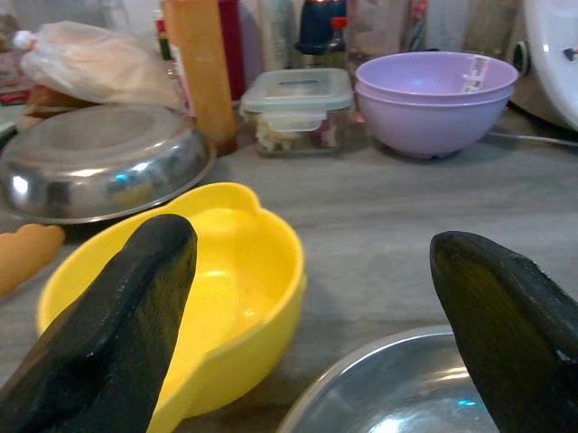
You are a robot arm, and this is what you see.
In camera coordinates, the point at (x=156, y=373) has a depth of 0.076m.
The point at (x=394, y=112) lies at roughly 0.317m from the camera.
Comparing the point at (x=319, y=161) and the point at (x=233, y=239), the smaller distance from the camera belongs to the point at (x=233, y=239).
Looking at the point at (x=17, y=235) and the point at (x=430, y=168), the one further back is the point at (x=430, y=168).
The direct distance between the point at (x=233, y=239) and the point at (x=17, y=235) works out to 0.140m.
